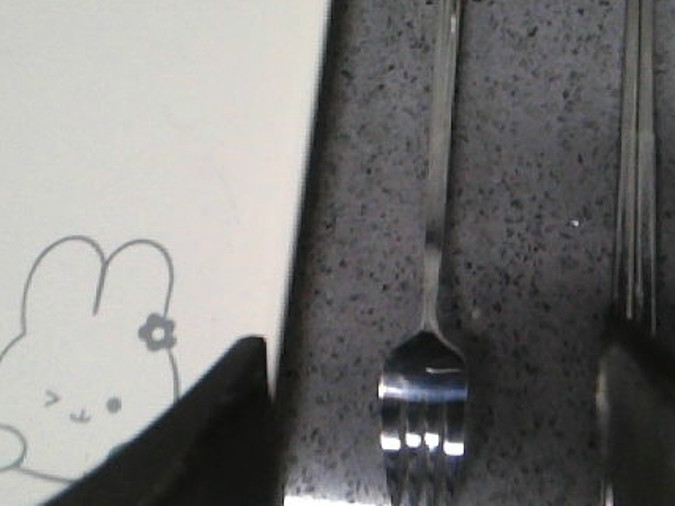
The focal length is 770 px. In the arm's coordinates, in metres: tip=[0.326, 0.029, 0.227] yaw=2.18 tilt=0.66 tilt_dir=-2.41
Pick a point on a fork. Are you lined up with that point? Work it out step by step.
Fork: pixel (423, 379)
Spot straight below the gripper: (477, 396)
Error right in the image: about -0.013 m
Error up in the image: about 0.004 m
Image right, in the arm's axes = (cos(yaw), sin(yaw)) = (cos(2.18), sin(2.18)) = (-0.572, 0.820)
Image up, in the arm's axes = (-sin(yaw), cos(yaw)) = (-0.820, -0.572)
Move = error right * image right + error up * image up = -0.013 * (-0.572, 0.820) + 0.004 * (-0.820, -0.572) = (0.004, -0.013) m
Goal = tip + move = (0.326, 0.029) + (0.004, -0.013) = (0.330, 0.016) m
Distance to move = sqrt(0.004^2 + (-0.013)^2) = 0.014 m
Lined up (within 0.02 m)? 0.014 < 0.02, so yes
